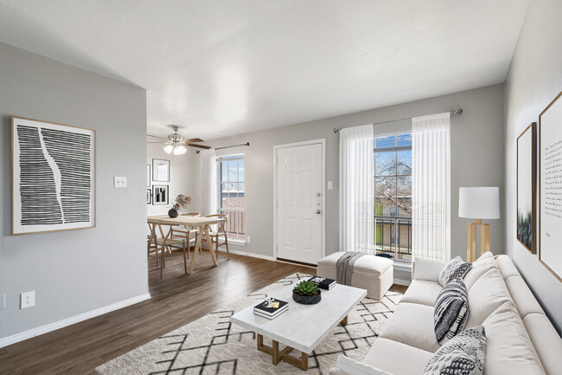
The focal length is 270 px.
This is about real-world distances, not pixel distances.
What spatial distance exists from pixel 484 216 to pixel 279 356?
2.18 m

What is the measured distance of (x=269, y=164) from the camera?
522 centimetres

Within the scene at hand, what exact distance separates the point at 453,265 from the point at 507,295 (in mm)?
1027

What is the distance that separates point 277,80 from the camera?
3.02 metres

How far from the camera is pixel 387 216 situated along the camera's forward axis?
4.13m

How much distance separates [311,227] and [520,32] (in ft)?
11.3

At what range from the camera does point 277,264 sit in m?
4.88

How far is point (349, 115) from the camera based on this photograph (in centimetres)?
422

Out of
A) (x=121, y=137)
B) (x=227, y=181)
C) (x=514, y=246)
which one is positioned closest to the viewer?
(x=514, y=246)

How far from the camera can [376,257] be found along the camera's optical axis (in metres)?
3.58

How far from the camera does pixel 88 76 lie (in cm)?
277

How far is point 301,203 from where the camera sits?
4.81 meters

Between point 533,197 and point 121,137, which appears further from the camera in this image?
point 121,137

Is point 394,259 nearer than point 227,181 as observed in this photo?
Yes

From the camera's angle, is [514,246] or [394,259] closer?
[514,246]

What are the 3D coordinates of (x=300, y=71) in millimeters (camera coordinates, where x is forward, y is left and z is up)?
(2783, -199, 1183)

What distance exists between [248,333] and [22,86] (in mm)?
2930

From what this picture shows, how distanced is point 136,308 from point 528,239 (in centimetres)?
353

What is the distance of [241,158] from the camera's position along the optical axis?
582 cm

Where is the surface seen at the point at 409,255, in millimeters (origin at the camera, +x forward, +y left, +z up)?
(4074, -1919, -1008)

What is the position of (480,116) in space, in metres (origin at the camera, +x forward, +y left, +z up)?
(3.17, -2.32, 0.83)

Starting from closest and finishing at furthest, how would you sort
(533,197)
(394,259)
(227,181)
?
(533,197) < (394,259) < (227,181)

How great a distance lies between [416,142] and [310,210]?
6.43 ft
